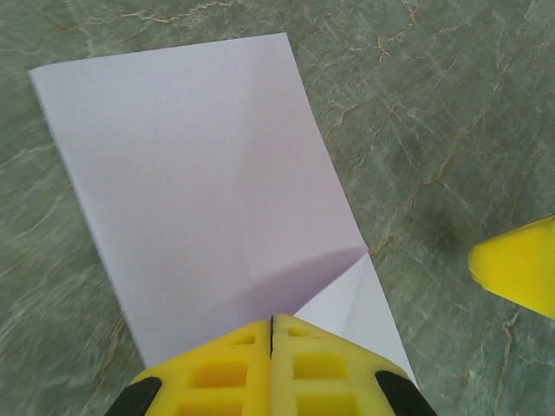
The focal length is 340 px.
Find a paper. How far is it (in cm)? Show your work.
Location: (214, 205)
Edge pixels: (87, 220), (318, 132)
Apparent size = √((318 − 87)² + (220 − 132)²) = 247 px
Real size ≈ 9.6 cm
Distance from the camera = focal length × real size ÷ apparent size = 340 × 9.6 ÷ 247 = 13.2 cm
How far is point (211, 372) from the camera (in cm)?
7.3
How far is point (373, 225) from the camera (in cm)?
15.4
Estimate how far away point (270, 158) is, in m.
0.14
